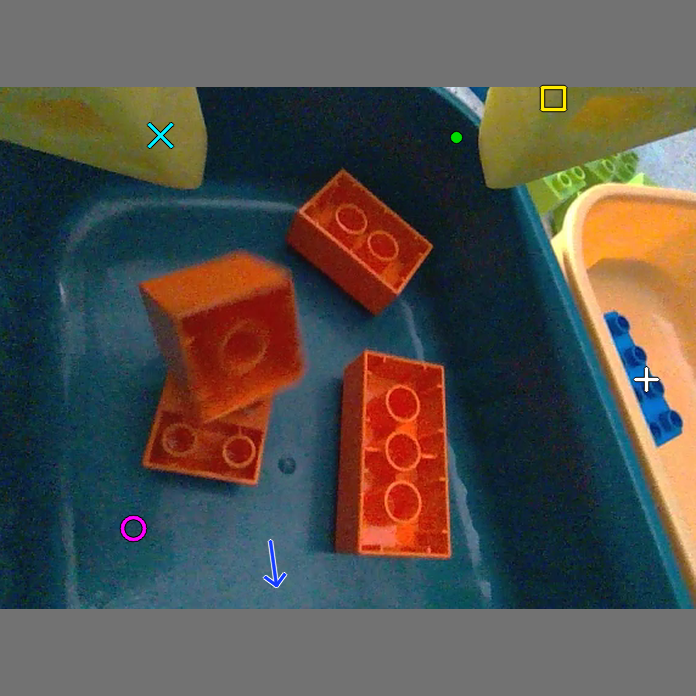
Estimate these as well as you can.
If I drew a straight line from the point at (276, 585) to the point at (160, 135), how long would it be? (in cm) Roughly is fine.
13 centimetres
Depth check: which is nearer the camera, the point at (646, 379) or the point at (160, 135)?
The point at (160, 135)
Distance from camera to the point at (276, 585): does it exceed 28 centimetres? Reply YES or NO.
NO
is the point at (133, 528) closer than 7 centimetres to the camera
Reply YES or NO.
NO
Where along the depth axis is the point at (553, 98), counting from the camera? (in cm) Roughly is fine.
6 centimetres
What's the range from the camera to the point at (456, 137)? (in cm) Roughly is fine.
17 centimetres
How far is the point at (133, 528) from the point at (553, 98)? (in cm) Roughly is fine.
14 centimetres
